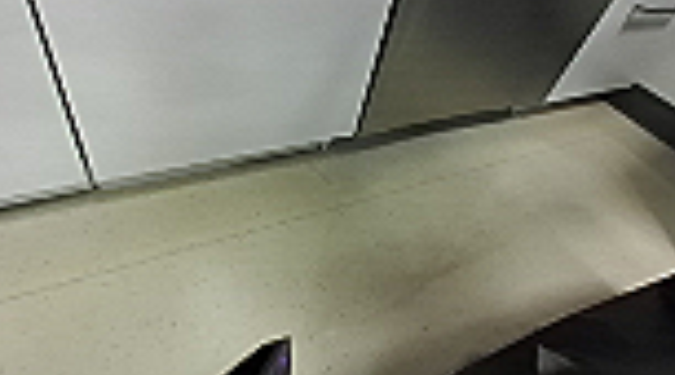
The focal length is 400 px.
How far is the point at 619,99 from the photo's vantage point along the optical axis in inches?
57.78

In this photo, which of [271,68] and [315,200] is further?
[315,200]

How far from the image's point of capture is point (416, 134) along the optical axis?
1094 mm

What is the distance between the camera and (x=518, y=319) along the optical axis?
73.2 cm

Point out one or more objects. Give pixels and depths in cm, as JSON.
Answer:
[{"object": "speckled floor", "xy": [341, 262], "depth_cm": 75.2}]

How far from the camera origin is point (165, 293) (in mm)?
662

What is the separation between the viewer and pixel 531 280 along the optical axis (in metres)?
0.807

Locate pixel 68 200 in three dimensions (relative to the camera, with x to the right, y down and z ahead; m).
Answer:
(-0.489, 0.024, 0.745)

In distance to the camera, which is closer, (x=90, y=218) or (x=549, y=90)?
(x=90, y=218)

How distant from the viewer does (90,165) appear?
0.638m

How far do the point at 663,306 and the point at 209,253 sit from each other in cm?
66.9

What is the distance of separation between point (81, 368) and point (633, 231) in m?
1.177

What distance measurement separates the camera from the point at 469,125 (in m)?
1.182

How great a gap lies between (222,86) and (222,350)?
1.335ft

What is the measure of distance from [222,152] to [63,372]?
40.0cm

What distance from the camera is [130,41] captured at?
1.732 feet

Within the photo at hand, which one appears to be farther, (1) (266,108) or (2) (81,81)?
(1) (266,108)

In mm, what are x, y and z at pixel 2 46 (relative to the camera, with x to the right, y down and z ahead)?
(-389, -164, 476)
